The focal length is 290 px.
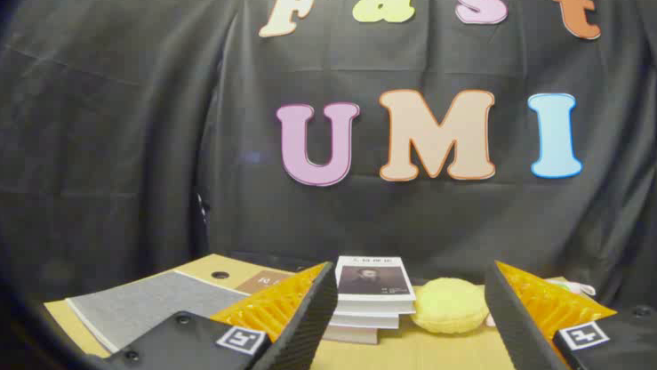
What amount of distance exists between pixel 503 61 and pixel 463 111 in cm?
25.2

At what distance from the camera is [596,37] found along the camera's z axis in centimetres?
57.1

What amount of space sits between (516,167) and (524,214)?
0.580 ft

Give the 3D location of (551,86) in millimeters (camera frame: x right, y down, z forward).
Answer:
(704, -362, 686)

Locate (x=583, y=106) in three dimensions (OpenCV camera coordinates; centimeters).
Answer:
(80.9, -28.3, 64.1)

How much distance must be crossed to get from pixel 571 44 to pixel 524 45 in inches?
7.52

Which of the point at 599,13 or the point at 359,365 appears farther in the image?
the point at 599,13

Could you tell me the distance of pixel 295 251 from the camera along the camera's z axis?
1.048 metres

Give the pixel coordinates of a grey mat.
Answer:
[147,309]

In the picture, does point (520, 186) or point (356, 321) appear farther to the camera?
point (520, 186)

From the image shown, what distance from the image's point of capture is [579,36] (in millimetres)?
606

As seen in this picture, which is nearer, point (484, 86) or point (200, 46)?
point (484, 86)

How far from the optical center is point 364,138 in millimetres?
945

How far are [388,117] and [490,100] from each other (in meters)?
0.339

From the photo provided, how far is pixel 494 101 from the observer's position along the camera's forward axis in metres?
0.772

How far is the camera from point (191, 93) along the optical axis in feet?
3.565

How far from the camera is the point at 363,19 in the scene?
93.4 cm

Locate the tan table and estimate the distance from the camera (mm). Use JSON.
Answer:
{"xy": [418, 365], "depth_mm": 409}

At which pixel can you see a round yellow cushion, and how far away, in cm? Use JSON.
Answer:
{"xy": [449, 306], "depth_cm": 49.1}

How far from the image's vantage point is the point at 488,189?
0.799 meters
